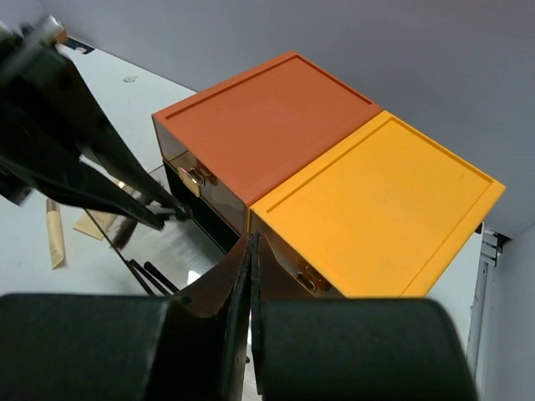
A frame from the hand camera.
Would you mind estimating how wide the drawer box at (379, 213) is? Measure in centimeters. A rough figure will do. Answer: Probably around 16 cm.
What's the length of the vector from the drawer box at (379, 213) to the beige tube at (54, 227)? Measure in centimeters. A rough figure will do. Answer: They're about 49 cm apart.
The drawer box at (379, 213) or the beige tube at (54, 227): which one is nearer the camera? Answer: The drawer box, it seems.
